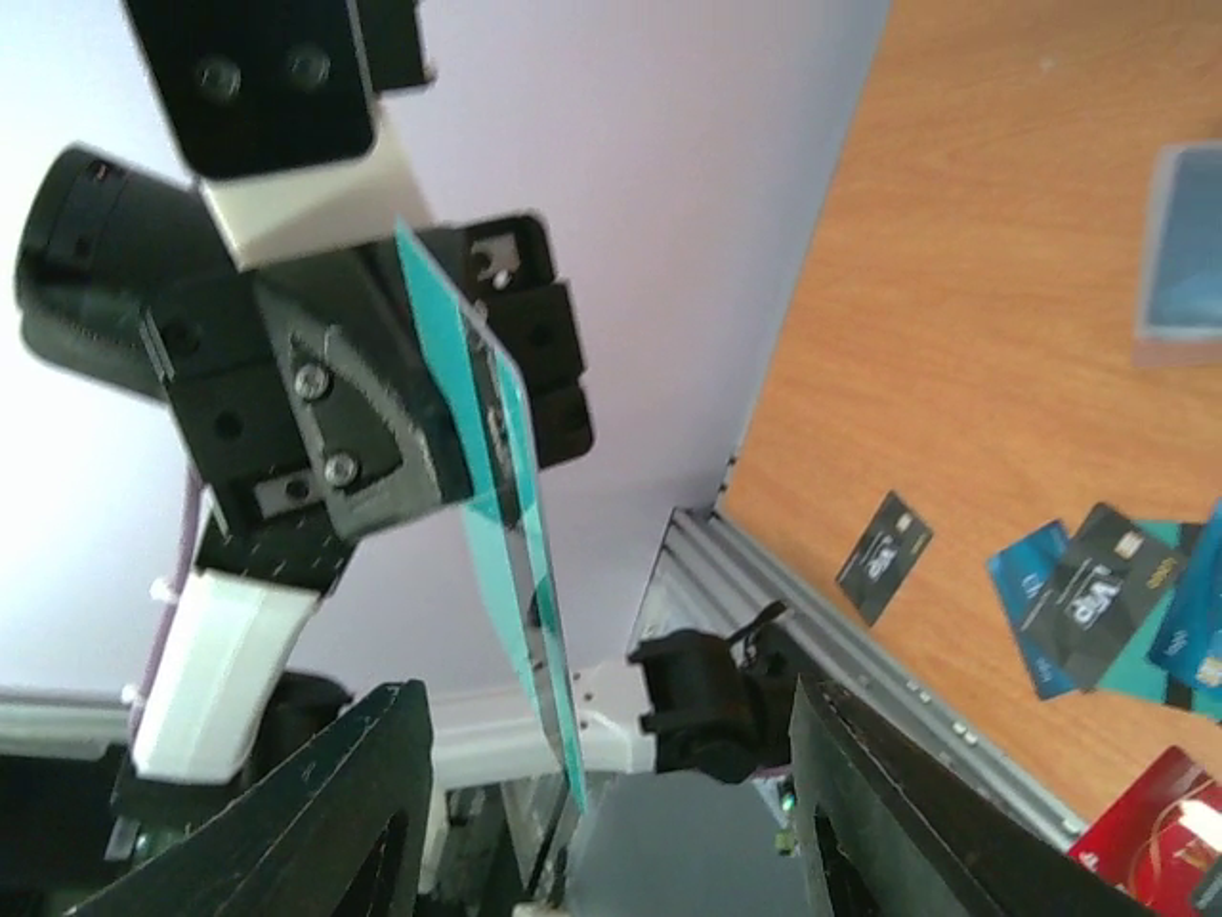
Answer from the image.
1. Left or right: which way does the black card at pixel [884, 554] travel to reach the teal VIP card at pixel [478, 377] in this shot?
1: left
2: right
1
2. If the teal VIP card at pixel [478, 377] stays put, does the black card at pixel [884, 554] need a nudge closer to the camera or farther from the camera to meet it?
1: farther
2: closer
2
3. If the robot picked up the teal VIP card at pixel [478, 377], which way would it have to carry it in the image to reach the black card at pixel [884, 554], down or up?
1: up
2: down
2
